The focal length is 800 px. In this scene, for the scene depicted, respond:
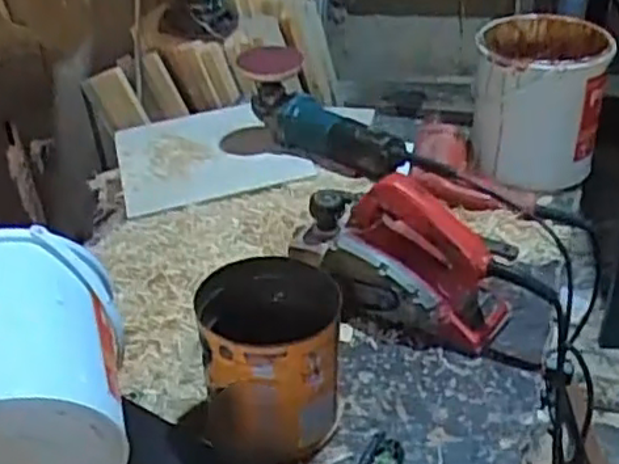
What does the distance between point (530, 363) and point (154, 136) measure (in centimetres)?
81.6

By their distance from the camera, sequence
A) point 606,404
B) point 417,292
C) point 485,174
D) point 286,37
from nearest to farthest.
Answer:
point 417,292 < point 485,174 < point 606,404 < point 286,37

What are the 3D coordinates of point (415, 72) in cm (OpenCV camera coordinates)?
(32.1, -48.4, 243.4)

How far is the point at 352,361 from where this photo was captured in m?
0.85

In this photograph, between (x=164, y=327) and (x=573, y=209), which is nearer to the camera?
(x=164, y=327)

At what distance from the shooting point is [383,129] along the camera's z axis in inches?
46.05

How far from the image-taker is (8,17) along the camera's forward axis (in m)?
1.45

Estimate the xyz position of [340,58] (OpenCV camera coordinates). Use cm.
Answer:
(11.0, -61.7, 285.1)

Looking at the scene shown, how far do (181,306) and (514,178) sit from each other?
47.6 centimetres

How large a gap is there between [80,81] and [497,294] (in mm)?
1109

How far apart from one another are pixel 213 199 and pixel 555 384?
0.53 meters

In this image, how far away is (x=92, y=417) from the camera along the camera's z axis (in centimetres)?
63.1

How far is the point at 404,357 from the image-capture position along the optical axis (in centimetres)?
85.4

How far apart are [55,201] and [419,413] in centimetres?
97.7

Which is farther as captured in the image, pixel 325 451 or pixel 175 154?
pixel 175 154

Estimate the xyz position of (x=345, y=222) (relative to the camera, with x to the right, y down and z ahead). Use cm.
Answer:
(4.2, -1.1, 92.8)

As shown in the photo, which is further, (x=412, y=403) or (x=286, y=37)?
(x=286, y=37)

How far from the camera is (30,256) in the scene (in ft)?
2.40

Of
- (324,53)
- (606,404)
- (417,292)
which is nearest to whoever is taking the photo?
(417,292)

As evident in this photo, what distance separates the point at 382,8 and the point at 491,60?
5.908 feet

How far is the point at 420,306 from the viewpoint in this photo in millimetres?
854

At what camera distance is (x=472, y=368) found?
82.8cm

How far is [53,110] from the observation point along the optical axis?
63.50 inches
